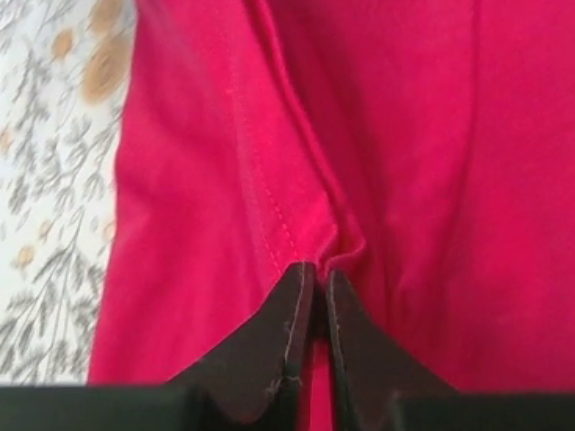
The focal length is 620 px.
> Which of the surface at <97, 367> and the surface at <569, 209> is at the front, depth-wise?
surface at <569, 209>
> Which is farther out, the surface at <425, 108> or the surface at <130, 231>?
surface at <130, 231>
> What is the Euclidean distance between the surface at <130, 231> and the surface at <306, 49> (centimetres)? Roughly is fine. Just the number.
10
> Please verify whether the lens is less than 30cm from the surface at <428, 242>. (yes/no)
Yes.
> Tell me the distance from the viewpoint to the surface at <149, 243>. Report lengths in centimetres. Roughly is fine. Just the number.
25
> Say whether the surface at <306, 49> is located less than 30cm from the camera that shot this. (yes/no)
Yes.
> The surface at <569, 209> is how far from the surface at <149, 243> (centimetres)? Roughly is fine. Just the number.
16
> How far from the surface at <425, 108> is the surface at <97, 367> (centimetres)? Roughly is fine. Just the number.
16
